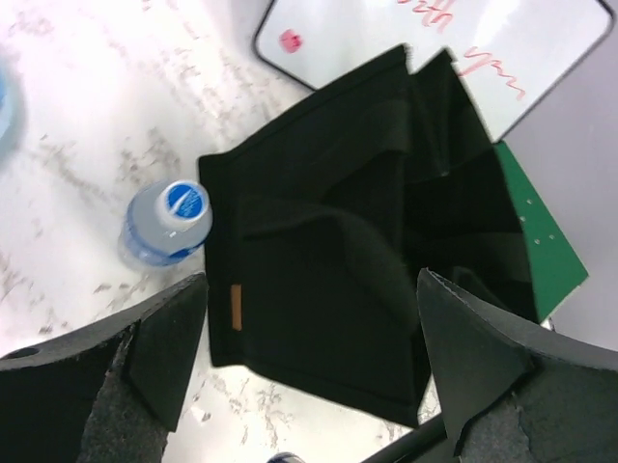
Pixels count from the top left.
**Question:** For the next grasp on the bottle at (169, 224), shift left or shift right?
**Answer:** Left, no doubt.

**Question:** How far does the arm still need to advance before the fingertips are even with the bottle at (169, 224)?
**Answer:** It's 8.5 centimeters.

